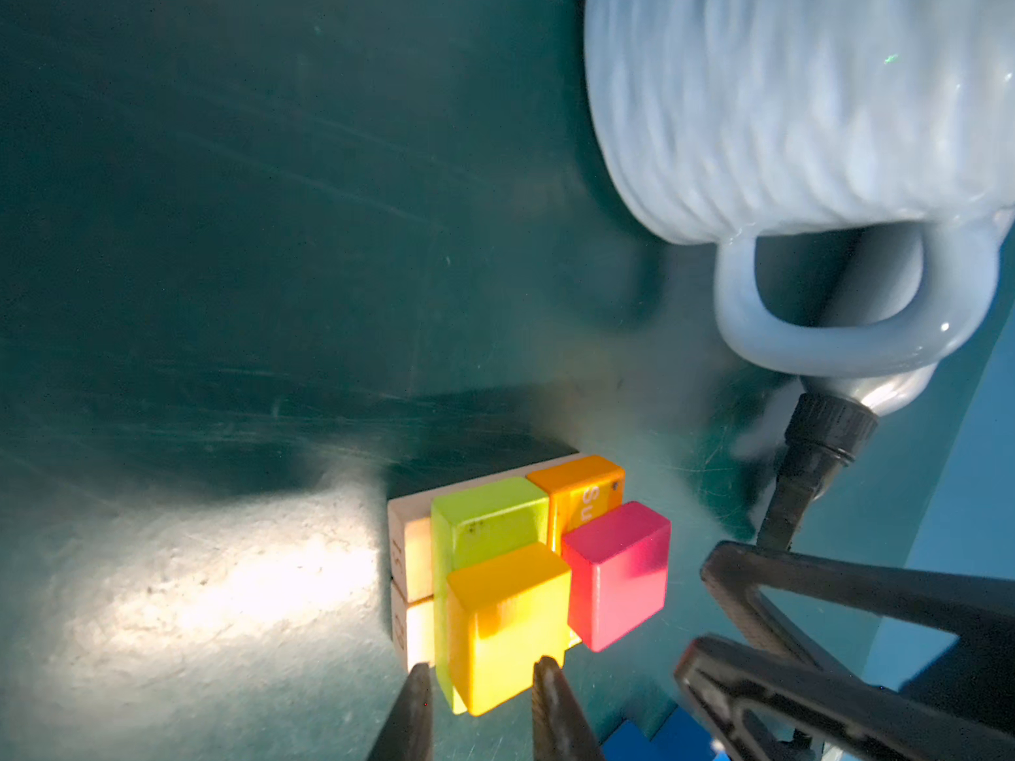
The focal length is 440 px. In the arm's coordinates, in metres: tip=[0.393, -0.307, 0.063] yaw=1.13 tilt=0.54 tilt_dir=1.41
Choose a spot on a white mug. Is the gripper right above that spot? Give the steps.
White mug: pixel (784, 114)
Going straight down, the gripper lands at: (449, 639)
Error right in the picture: about 0.065 m
Error up in the picture: about 0.105 m
Picture right, in the arm's axes = (cos(yaw), sin(yaw)) = (cos(1.13), sin(1.13)) = (0.427, 0.904)
Picture up, in the arm's axes = (-sin(yaw), cos(yaw)) = (-0.904, 0.427)
Move = error right * picture right + error up * picture up = 0.065 * (0.427, 0.904) + 0.105 * (-0.904, 0.427) = (-0.067, 0.104) m
New position = tip + move = (0.393, -0.307) + (-0.067, 0.104) = (0.326, -0.203) m
Distance to move = sqrt((-0.067)^2 + 0.104^2) = 0.124 m
Lined up (within 0.02 m)? 0.124 >= 0.02, so no
